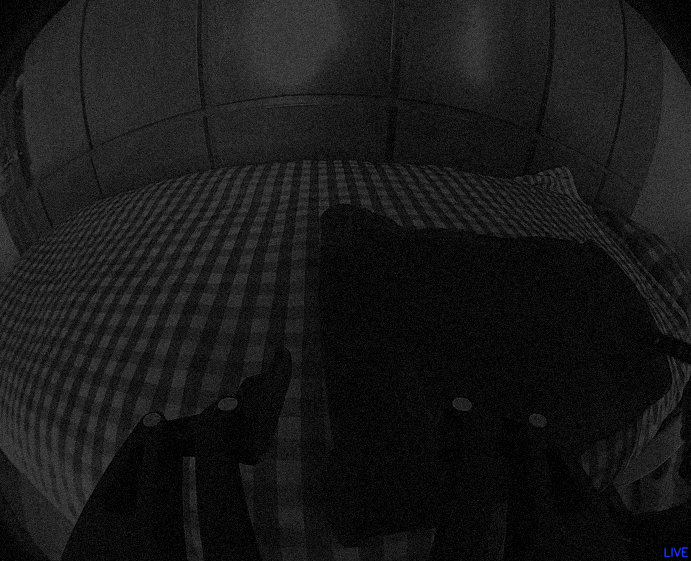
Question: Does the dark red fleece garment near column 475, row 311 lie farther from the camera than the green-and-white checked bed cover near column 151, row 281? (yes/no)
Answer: no

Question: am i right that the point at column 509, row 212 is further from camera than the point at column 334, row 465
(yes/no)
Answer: yes

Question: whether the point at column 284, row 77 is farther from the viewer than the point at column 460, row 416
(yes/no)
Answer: yes

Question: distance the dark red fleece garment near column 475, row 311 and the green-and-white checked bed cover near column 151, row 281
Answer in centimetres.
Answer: roughly 32.8 centimetres

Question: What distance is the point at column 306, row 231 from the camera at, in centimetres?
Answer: roughly 29.8 centimetres

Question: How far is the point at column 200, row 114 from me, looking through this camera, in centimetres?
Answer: roughly 41.5 centimetres

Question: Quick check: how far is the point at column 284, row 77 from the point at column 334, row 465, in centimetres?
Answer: roughly 58.4 centimetres

